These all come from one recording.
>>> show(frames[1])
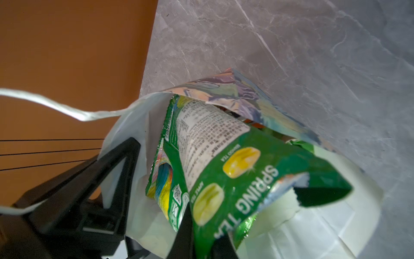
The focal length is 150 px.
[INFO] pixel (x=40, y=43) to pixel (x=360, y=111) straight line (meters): 0.73
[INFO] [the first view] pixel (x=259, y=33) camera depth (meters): 0.36
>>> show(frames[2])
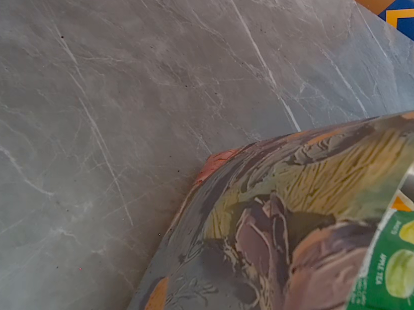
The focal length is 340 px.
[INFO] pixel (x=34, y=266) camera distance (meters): 0.30
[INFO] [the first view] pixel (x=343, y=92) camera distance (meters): 0.28
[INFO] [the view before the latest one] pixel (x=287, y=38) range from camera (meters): 0.33
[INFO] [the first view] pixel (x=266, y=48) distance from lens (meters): 0.35
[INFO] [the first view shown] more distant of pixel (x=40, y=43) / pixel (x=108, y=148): pixel (x=40, y=43)
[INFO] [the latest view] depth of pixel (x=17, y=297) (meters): 0.29
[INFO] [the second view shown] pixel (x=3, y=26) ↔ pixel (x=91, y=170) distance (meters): 0.14
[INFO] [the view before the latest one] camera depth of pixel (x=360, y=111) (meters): 0.26
